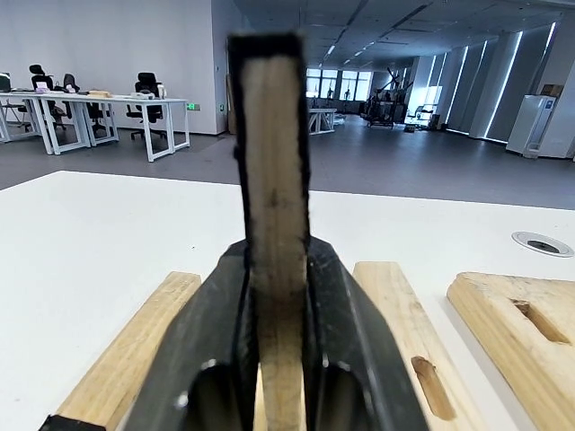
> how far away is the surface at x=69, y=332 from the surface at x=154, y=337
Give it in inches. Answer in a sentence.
In the real scene, the surface at x=154, y=337 and the surface at x=69, y=332 are separated by 2.2 inches, point to point.
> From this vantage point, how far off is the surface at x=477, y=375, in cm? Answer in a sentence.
Looking through the camera, the surface at x=477, y=375 is about 13.2 centimetres away.
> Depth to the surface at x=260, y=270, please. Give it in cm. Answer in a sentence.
From the lens, the surface at x=260, y=270 is about 6.1 centimetres away.
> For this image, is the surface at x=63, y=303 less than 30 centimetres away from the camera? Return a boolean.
True
